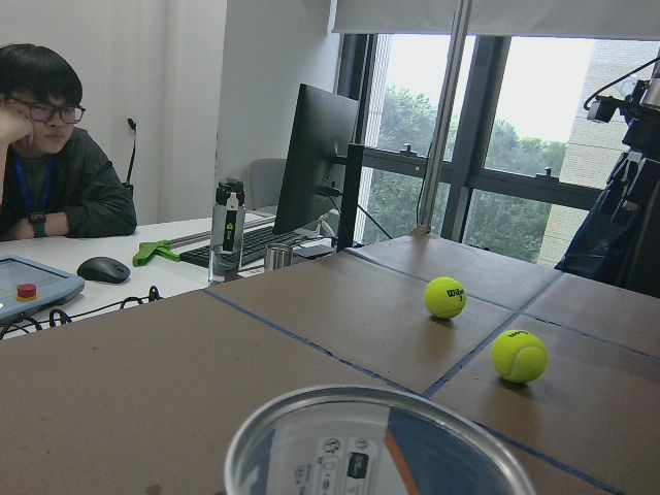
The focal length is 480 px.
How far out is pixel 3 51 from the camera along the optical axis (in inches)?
41.76

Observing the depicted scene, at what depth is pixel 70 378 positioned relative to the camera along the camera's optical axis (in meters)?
0.495

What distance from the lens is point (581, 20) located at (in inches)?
81.17

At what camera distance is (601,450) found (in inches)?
19.73

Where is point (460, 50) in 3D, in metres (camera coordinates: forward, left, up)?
(1.230, -0.333, 0.514)

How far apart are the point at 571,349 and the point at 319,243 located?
2.814 feet

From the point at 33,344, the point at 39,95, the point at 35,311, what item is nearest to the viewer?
the point at 33,344

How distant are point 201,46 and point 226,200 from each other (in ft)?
5.112

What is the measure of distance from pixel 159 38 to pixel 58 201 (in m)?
1.425

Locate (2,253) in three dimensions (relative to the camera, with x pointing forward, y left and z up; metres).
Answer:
(1.091, 0.749, -0.007)

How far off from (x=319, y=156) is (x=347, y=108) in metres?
0.208

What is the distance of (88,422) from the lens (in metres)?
0.438

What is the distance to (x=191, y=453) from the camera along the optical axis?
41.8 centimetres

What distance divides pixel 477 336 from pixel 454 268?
0.367 metres

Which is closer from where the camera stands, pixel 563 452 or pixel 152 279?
pixel 563 452

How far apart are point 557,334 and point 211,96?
194.9 centimetres

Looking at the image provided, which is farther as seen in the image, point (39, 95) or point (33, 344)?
point (39, 95)

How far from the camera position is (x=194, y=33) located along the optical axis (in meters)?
2.259

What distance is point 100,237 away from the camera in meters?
1.284

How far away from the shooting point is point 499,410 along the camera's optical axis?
0.549m

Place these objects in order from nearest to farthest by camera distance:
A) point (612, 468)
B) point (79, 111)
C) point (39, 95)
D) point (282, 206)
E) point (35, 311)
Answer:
point (612, 468)
point (35, 311)
point (282, 206)
point (39, 95)
point (79, 111)

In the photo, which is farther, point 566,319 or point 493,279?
point 493,279

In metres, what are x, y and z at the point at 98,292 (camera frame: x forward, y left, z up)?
(0.950, 0.460, -0.083)
